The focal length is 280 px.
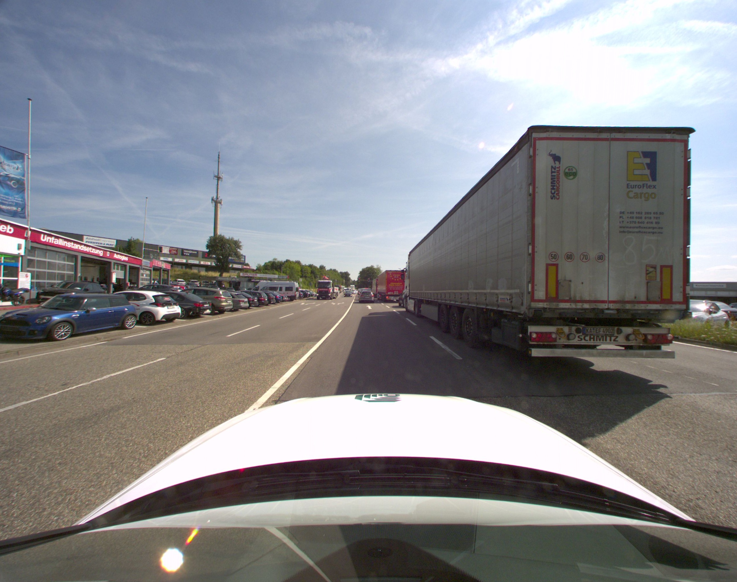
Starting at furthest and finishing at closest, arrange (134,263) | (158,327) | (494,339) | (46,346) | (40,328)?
(134,263) > (158,327) > (40,328) > (46,346) > (494,339)

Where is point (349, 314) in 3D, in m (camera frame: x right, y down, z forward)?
(-1.56, 1.61, 17.91)

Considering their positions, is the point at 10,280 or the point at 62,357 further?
the point at 10,280

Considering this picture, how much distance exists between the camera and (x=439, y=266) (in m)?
10.2

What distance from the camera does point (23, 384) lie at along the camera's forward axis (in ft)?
16.2

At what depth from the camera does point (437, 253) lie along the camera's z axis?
10289mm

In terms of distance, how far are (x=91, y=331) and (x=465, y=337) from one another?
12950mm

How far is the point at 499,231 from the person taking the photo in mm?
5373

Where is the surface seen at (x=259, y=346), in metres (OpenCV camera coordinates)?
(-3.26, 1.61, 7.90)

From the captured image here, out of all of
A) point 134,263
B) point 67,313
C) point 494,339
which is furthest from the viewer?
point 134,263

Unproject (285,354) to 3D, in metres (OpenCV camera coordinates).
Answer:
(-2.15, 1.56, 6.75)

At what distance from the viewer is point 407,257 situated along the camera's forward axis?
18212 millimetres

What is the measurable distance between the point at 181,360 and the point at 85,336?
693 cm

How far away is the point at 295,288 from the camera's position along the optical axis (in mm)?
38084

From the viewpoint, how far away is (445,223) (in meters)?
9.41

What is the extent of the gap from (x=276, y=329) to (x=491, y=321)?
27.4ft

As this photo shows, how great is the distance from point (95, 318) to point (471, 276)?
42.7 feet

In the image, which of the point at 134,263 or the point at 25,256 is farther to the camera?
the point at 134,263

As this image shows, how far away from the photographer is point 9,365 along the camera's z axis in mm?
6196

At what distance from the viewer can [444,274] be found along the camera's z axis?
9314 mm

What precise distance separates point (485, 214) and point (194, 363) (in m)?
7.13

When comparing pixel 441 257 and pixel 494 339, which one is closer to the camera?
pixel 494 339

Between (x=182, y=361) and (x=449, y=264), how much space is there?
24.8 ft
